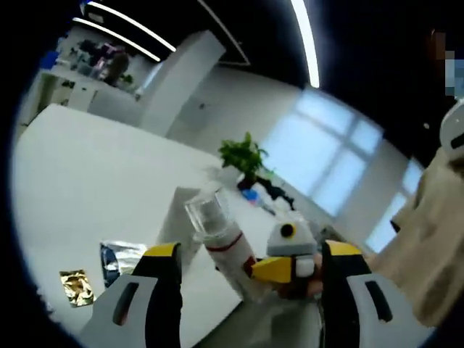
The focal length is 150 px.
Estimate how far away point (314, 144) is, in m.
2.18
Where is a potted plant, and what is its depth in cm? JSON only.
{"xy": [242, 155], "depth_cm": 109.3}
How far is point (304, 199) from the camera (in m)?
2.17
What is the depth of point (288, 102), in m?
2.37
